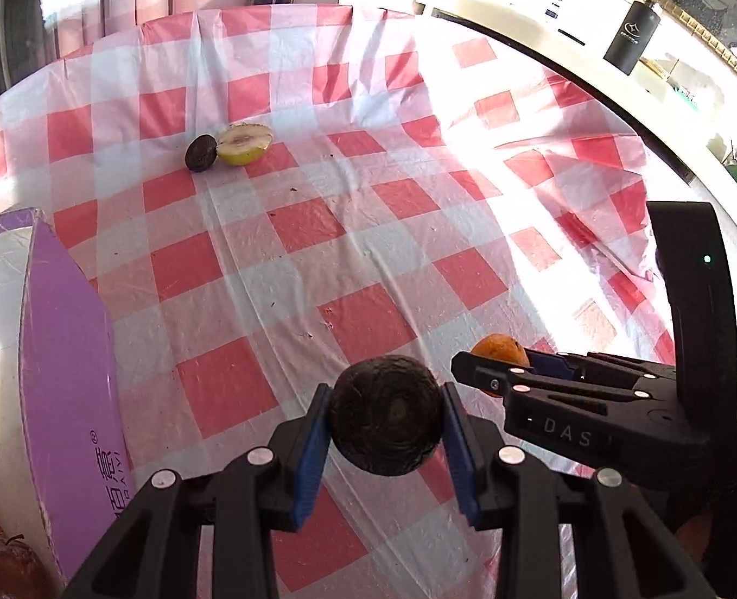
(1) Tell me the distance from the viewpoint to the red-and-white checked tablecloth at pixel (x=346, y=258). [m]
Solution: Approximately 0.279 m
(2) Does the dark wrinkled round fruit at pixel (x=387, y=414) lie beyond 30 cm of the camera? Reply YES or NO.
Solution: NO
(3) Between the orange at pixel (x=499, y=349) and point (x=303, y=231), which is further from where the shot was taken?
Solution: Point (x=303, y=231)
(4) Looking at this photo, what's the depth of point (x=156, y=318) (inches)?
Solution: Approximately 8.5 in
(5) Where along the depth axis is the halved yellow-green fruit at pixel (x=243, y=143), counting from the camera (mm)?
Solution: Approximately 301 mm
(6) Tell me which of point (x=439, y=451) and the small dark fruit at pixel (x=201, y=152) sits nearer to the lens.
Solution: Point (x=439, y=451)
